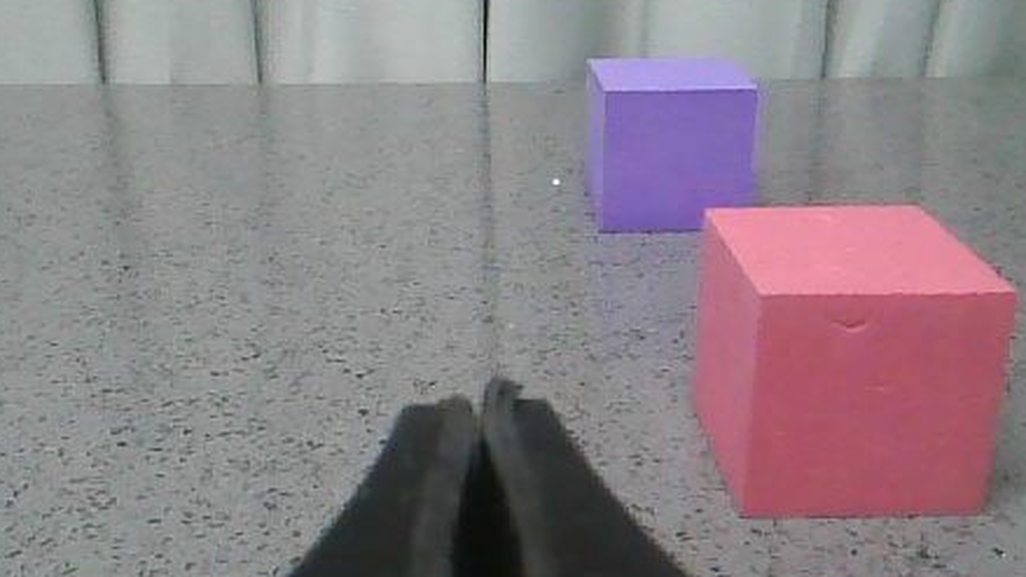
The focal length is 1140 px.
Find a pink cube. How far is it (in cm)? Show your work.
Pixel: (854, 328)
Edge pixels: (697, 360), (1006, 360)
Size in the image = 1006 - 697 = 309 px
Physical size ≈ 7.8 cm
Distance = focal length × physical size / size in the image = 1140 × 7.8 / 309 = 28.8 cm
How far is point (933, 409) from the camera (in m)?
0.273
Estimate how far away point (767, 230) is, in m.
0.304
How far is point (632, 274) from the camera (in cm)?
42.7
